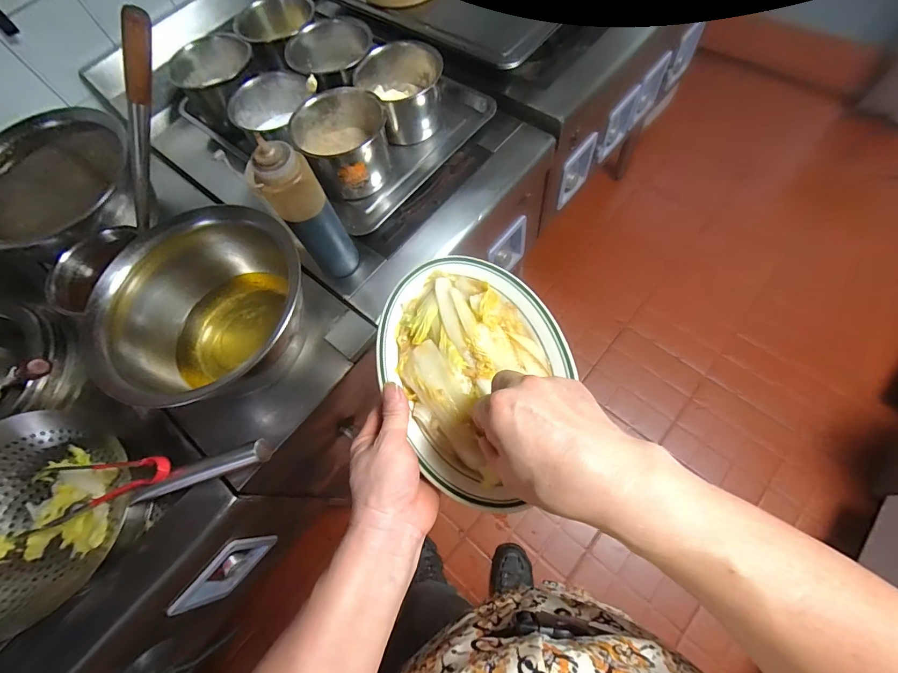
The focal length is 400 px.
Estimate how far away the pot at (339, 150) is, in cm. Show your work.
Endpoints: (345, 86), (345, 201)
Real span ≈ 20.3 cm
Span in pixels = 201 - 86 = 115 px
Distance from the camera = focal length × real span / span in pixels = 400 × 20.3 / 115 = 70.6 cm
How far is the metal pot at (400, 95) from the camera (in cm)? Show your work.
Endpoints: (401, 40), (401, 146)
Real span ≈ 19.8 cm
Span in pixels = 146 - 40 = 106 px
Distance from the camera = focal length × real span / span in pixels = 400 × 19.8 / 106 = 74.7 cm
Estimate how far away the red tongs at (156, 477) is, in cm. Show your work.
Endpoints: (15, 534), (171, 466)
Real span ≈ 24.4 cm
Span in pixels = √((171 - 15)² + (534 - 466)²) = 170 px
Distance from the camera = focal length × real span / span in pixels = 400 × 24.4 / 170 = 57.4 cm
